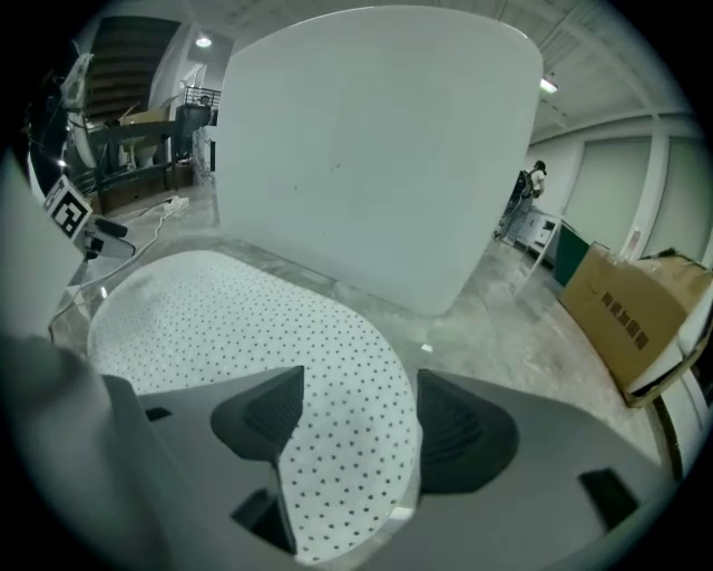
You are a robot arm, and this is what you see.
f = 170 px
camera depth of the white bathtub wall at (x=368, y=145)	22 cm
point (x=387, y=234) depth estimate	29 cm
point (x=320, y=175) to the white bathtub wall at (x=368, y=145) straight line	10 cm
proximity winner point (x=255, y=200) vs point (x=377, y=163)	point (x=377, y=163)
